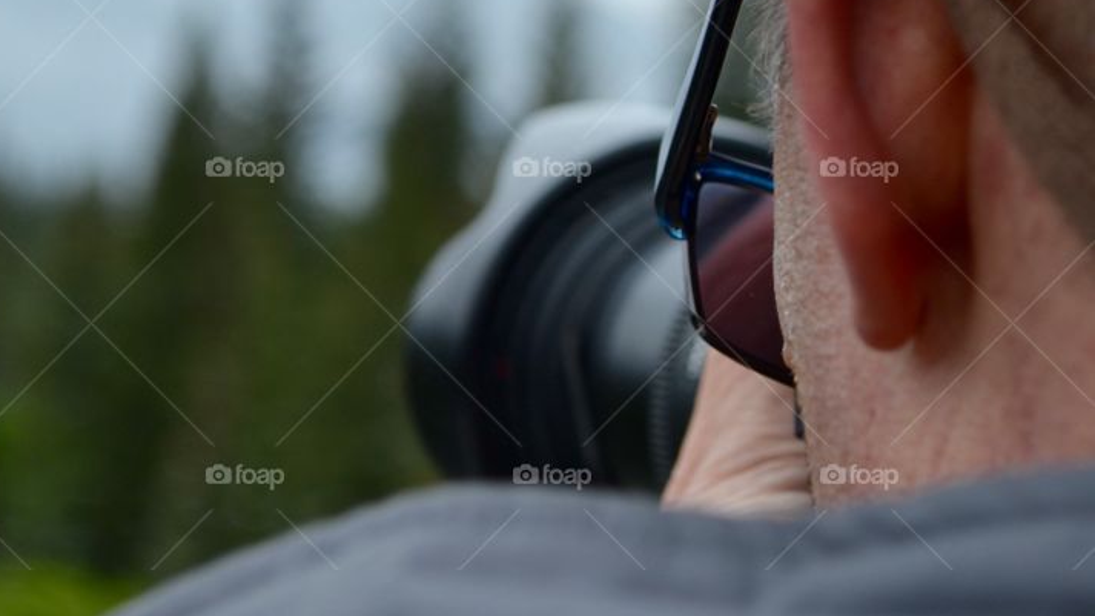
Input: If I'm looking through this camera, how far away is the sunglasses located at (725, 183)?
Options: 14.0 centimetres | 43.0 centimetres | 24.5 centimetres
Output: 43.0 centimetres
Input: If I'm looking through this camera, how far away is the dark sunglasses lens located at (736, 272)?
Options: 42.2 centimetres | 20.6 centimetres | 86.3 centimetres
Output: 42.2 centimetres
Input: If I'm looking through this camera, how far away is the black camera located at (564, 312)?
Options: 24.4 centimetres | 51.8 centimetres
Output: 51.8 centimetres
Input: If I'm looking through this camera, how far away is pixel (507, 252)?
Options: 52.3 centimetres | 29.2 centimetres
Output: 52.3 centimetres
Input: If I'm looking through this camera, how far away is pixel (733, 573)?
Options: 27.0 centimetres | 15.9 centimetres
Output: 27.0 centimetres
